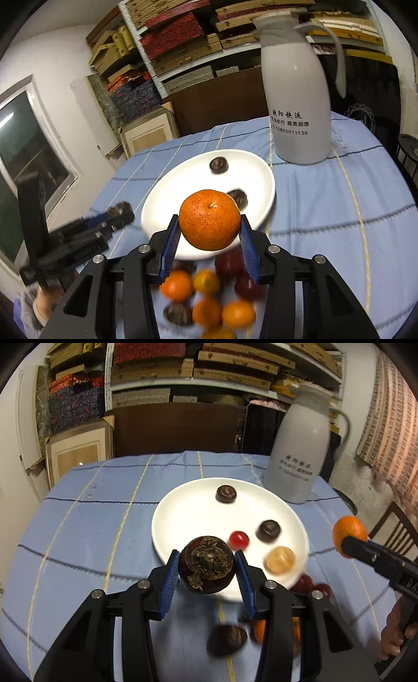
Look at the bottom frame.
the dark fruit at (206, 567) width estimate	1.6in.
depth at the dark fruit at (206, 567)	3.9in.
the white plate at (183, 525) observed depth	10.6in.
